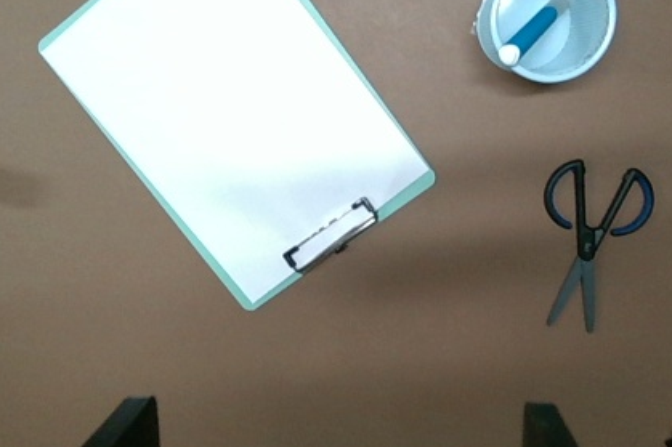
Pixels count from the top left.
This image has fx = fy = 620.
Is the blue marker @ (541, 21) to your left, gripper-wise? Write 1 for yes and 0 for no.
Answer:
0
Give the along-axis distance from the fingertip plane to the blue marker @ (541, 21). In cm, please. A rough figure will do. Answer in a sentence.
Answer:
To be level with the blue marker @ (541, 21), the gripper must still advance 34 cm.
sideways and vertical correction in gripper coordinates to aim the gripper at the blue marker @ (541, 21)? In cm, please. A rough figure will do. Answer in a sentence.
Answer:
Aligning the claw with the blue marker @ (541, 21) in the gripper frame takes 14 cm to the right and 16 cm up.
